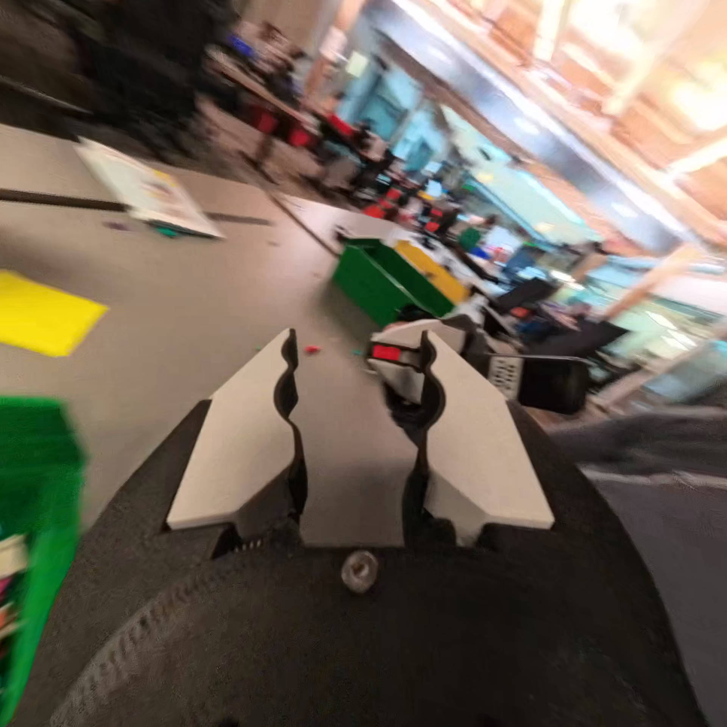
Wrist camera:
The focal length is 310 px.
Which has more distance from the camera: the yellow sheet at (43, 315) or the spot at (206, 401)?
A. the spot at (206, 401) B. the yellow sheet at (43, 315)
B

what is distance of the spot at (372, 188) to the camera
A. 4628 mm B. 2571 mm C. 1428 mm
A

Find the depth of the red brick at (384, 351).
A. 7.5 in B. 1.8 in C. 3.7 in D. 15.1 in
A

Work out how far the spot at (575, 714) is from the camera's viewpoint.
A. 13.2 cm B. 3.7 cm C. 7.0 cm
B

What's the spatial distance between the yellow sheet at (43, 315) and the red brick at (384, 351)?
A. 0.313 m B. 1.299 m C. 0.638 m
A

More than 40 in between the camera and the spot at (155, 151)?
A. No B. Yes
B

